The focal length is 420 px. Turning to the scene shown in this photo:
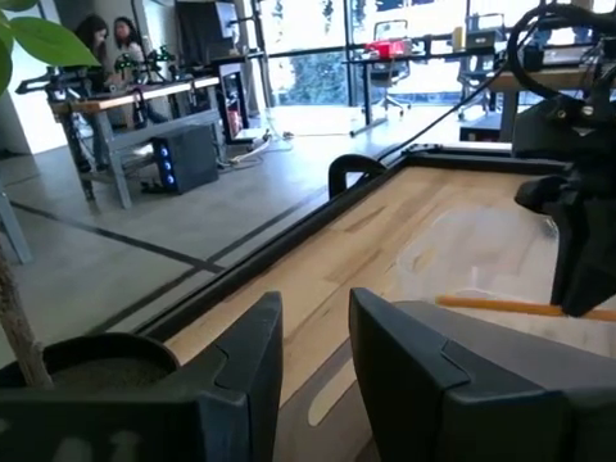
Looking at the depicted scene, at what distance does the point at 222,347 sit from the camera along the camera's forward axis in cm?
7.1

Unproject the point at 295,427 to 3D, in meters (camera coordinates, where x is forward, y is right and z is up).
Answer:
(0.286, -0.009, -0.137)

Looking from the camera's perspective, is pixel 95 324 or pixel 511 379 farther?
pixel 95 324

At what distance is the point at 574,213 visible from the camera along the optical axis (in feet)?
1.015

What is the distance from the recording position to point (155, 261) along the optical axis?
7.740ft

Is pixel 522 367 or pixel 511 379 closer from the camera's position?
pixel 511 379

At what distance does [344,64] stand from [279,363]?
14.866 feet

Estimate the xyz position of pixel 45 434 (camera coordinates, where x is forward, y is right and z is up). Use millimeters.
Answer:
(34, -23, -18)

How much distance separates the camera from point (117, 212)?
3.167m

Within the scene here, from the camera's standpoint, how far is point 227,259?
229.4 centimetres

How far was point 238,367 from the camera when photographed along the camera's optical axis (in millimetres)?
64

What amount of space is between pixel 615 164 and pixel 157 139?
335.0cm

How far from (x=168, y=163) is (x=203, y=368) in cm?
345.9

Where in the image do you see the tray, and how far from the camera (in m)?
(502, 343), 0.261 m

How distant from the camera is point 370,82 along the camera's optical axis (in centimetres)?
441.1

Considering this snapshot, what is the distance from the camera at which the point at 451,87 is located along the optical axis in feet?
13.545

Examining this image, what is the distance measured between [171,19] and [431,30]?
8.093 feet
